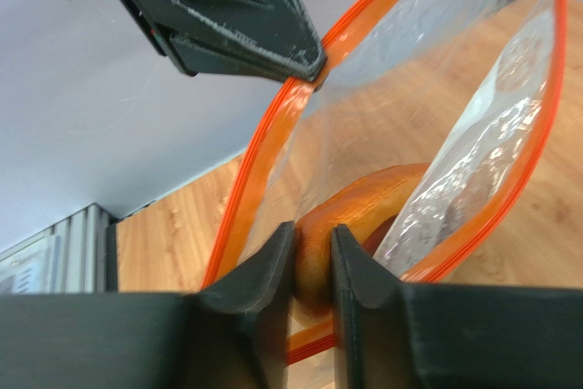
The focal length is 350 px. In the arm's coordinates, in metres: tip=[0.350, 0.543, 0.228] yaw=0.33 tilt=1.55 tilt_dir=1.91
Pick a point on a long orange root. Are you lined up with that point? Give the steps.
Long orange root: pixel (358, 202)
Going straight down, the gripper lands at: (309, 233)
Offset right in the image: about 0.023 m
Offset up in the image: about 0.008 m
Image right, in the arm's axes = (cos(yaw), sin(yaw)) = (cos(0.33), sin(0.33)) = (0.946, 0.324)
Image up, in the arm's axes = (-sin(yaw), cos(yaw)) = (-0.324, 0.946)
Move = offset right * image right + offset up * image up = 0.023 * (0.946, 0.324) + 0.008 * (-0.324, 0.946) = (0.019, 0.015) m
New position = tip + move = (0.350, 0.543) + (0.019, 0.015) = (0.369, 0.558) m
Distance to move = sqrt(0.019^2 + 0.015^2) = 0.024 m
Lined up (within 0.02 m)? 0.024 >= 0.02, so no
